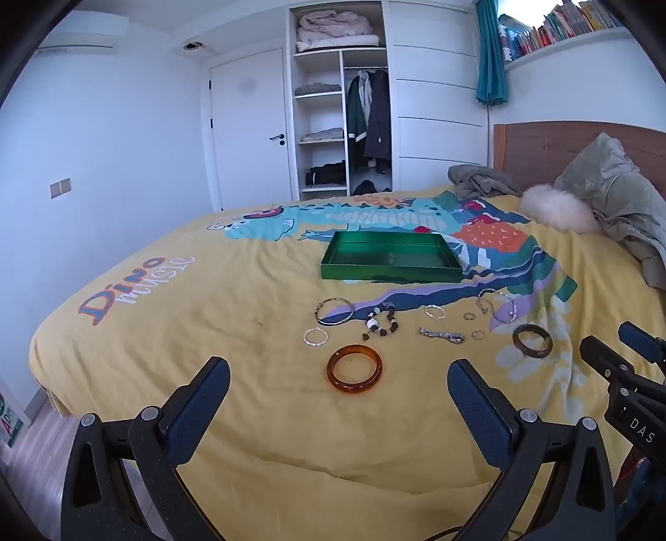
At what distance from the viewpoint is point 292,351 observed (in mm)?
371

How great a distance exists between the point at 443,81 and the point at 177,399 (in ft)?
6.752

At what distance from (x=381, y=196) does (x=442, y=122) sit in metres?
0.838

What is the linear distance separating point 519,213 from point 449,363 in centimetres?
64.8

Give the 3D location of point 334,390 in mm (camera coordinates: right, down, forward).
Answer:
(-5, 136, 305)

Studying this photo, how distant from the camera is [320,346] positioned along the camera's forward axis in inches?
14.94

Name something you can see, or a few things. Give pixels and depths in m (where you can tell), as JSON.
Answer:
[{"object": "green tray", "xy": [391, 275], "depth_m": 0.523}, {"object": "amber bangle", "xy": [354, 368]}, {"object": "silver chain", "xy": [441, 334]}, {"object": "open wardrobe", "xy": [341, 100]}, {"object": "dark bangle", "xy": [532, 340]}, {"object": "grey garment", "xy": [483, 181], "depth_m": 0.900}]

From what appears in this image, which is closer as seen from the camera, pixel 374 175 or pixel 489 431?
pixel 489 431

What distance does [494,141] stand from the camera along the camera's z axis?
4.177 feet

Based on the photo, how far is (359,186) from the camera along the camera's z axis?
1972 millimetres

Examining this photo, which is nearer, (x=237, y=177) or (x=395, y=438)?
(x=395, y=438)

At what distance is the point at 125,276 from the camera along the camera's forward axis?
62.4 cm

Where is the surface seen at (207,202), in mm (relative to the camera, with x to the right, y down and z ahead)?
(-1425, -876, 2434)

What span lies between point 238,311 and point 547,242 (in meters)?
0.721

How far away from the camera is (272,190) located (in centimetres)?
238.8

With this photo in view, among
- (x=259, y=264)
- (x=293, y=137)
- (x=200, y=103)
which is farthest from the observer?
(x=200, y=103)

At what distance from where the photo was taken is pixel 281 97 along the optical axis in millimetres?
1912

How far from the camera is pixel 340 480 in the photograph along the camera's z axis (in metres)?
0.201
